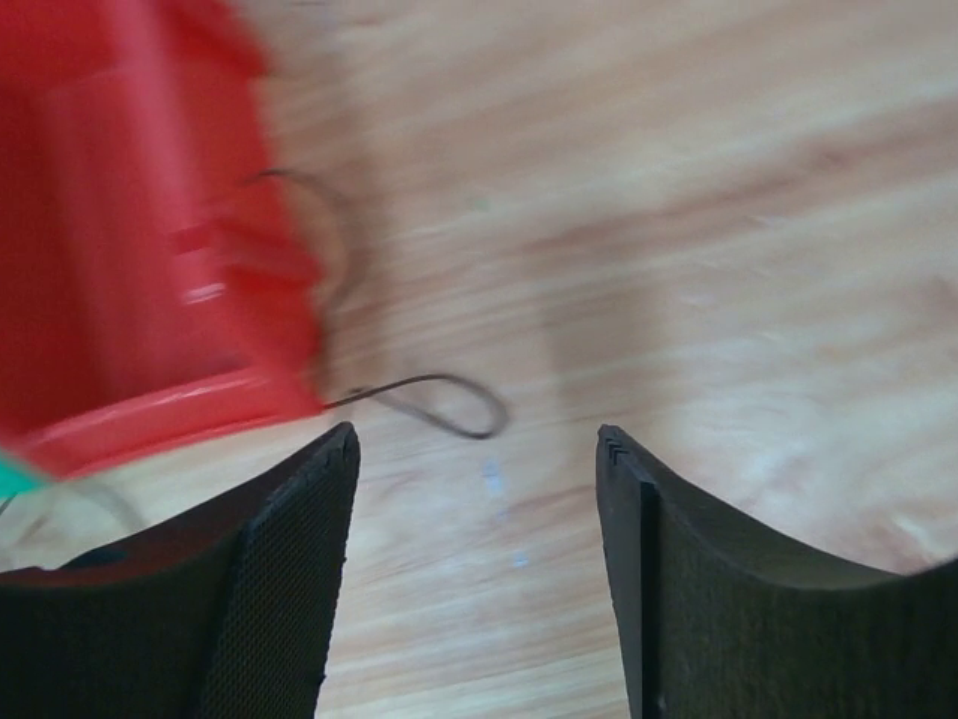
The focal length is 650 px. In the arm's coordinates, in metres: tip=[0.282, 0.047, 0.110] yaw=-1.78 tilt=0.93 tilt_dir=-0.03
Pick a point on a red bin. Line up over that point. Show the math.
Red bin: pixel (98, 270)
Spot straight below the gripper: (548, 418)
Gap right in the image ≈ -0.195 m
Gap up in the image ≈ 0.061 m
Image right, in the arm's axes = (cos(yaw), sin(yaw)) = (cos(-1.78), sin(-1.78)) = (-0.208, -0.978)
Image up, in the arm's axes = (-sin(yaw), cos(yaw)) = (0.978, -0.208)
Move = gap right × image right + gap up × image up = -0.195 × (-0.208, -0.978) + 0.061 × (0.978, -0.208) = (0.100, 0.178) m
New position = tip + move = (0.282, 0.047) + (0.100, 0.178) = (0.382, 0.225) m
Length of the move = √(0.100² + 0.178²) = 0.204 m
Lined up to begin with (within 0.02 m)? 0.204 ≥ 0.02, so no
